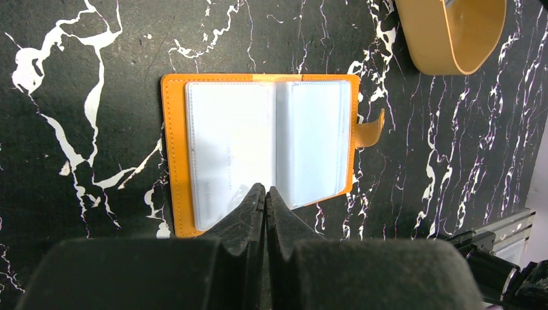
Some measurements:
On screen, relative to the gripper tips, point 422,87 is higher.
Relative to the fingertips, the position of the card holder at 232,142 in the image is higher.
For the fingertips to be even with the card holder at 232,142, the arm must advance 4.1 cm.
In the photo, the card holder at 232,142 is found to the left of the gripper.
